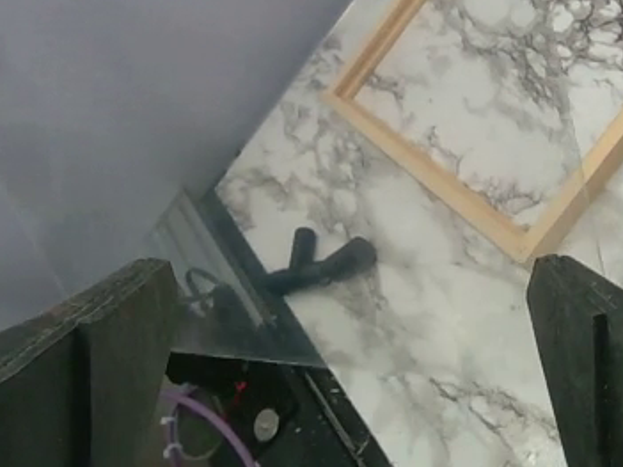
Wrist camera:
Depth-wise, the point at (274, 453) exceeds the point at (16, 432) by 53.5 centimetres.
Along the camera's viewing axis, the point at (192, 370) is 66.0 centimetres out.
In this photo, of the point at (196, 366) and the point at (421, 439), the more distant one is the point at (196, 366).
The range from the camera to the point at (462, 391) is 51.2 centimetres.
A string stretched from the point at (196, 366) to the point at (274, 453) would measure 10.7 centimetres.
In this image, the depth of the point at (361, 425) is roughly 57.0 centimetres.
The point at (16, 432) and the point at (361, 425) are 50.3 centimetres apart.
